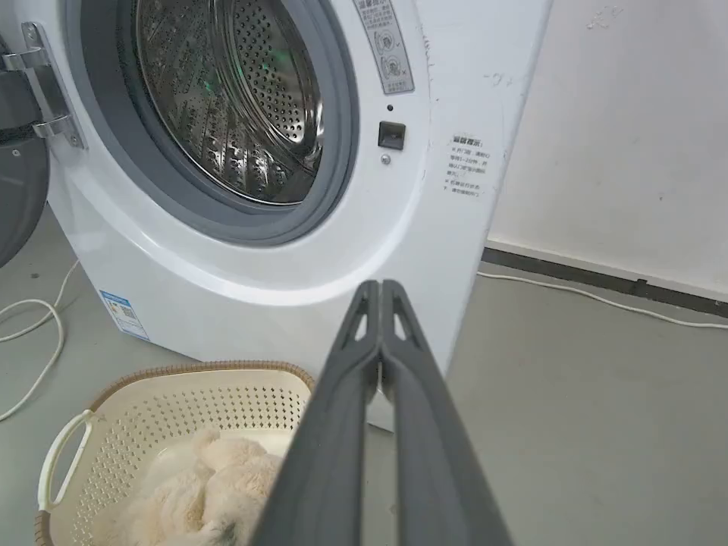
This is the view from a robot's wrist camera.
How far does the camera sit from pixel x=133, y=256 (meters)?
about 0.541 m
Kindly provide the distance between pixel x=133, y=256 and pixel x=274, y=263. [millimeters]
about 235 mm
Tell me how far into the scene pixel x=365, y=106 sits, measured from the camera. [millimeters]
about 311 mm
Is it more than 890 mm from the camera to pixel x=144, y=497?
nope
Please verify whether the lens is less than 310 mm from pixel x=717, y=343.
nope
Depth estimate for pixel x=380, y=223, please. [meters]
about 0.374 m
